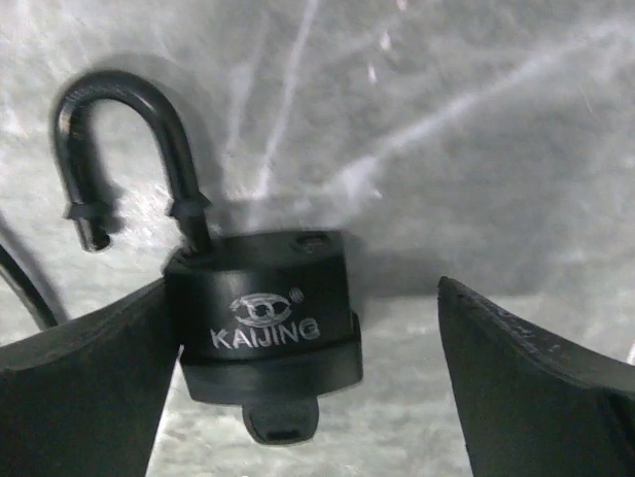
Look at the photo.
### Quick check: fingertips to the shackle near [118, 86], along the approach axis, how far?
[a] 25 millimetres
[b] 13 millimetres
a

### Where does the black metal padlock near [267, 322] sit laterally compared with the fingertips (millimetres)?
12 millimetres to the left

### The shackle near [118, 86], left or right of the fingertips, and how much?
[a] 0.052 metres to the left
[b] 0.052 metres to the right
a

